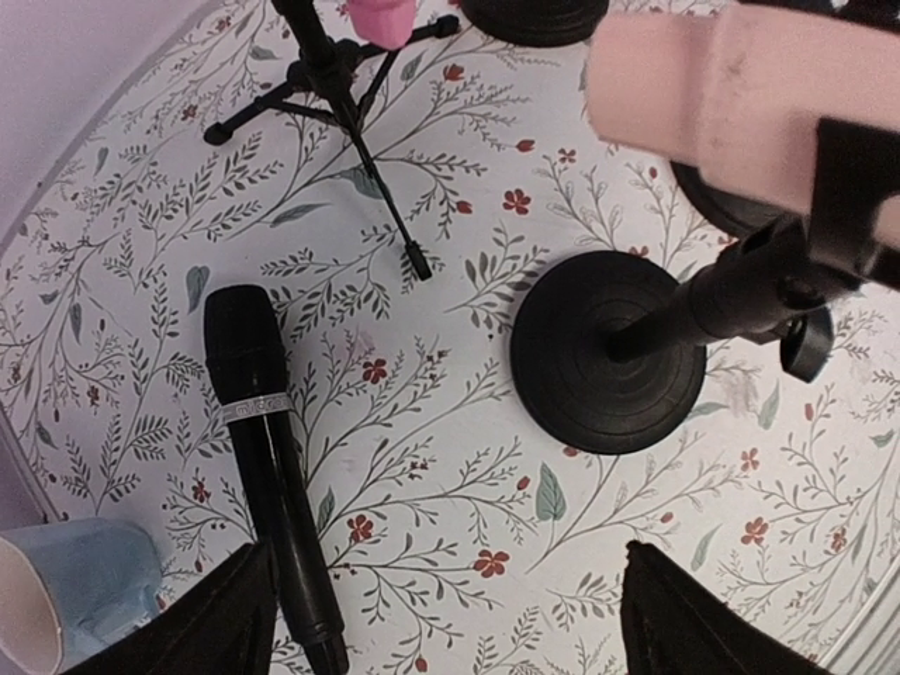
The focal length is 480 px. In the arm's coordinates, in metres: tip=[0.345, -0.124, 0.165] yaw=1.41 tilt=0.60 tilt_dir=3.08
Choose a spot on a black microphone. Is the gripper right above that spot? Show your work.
Black microphone: at (245, 350)
Where the gripper would land: (467, 471)
Offset right in the picture ≈ -0.113 m
Offset up in the picture ≈ 0.063 m
Picture right, in the arm's axes = (cos(yaw), sin(yaw)) = (cos(1.41), sin(1.41)) = (0.160, 0.987)
Picture up, in the arm's axes = (-sin(yaw), cos(yaw)) = (-0.987, 0.160)
Move = offset right × picture right + offset up × picture up = -0.113 × (0.160, 0.987) + 0.063 × (-0.987, 0.160) = (-0.080, -0.101) m
Target = tip + move = (0.345, -0.124) + (-0.080, -0.101) = (0.265, -0.225) m
Length of the move = √((-0.080)² + (-0.101)²) = 0.129 m
Lined up (within 0.02 m)? 0.129 ≥ 0.02, so no
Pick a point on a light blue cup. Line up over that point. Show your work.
Light blue cup: at (79, 580)
Where the gripper would land: (467, 471)
Offset right in the picture ≈ -0.196 m
Offset up in the picture ≈ -0.064 m
Picture right, in the arm's axes = (cos(yaw), sin(yaw)) = (cos(1.41), sin(1.41)) = (0.160, 0.987)
Picture up, in the arm's axes = (-sin(yaw), cos(yaw)) = (-0.987, 0.160)
Move = offset right × picture right + offset up × picture up = -0.196 × (0.160, 0.987) + (-0.064) × (-0.987, 0.160) = (0.032, -0.204) m
Target = tip + move = (0.345, -0.124) + (0.032, -0.204) = (0.377, -0.328) m
Length of the move = √(0.032² + (-0.204)²) = 0.206 m
Already lined up (within 0.02 m)? 0.206 ≥ 0.02, so no
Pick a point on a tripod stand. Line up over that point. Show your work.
Tripod stand: at (326, 66)
Where the gripper would land: (467, 471)
Offset right in the picture ≈ -0.067 m
Offset up in the picture ≈ 0.200 m
Picture right, in the arm's axes = (cos(yaw), sin(yaw)) = (cos(1.41), sin(1.41)) = (0.160, 0.987)
Picture up, in the arm's axes = (-sin(yaw), cos(yaw)) = (-0.987, 0.160)
Move = offset right × picture right + offset up × picture up = -0.067 × (0.160, 0.987) + 0.200 × (-0.987, 0.160) = (-0.208, -0.034) m
Target = tip + move = (0.345, -0.124) + (-0.208, -0.034) = (0.137, -0.158) m
Length of the move = √((-0.208)² + (-0.034)²) = 0.211 m
Already lined up (within 0.02 m)? 0.211 ≥ 0.02, so no
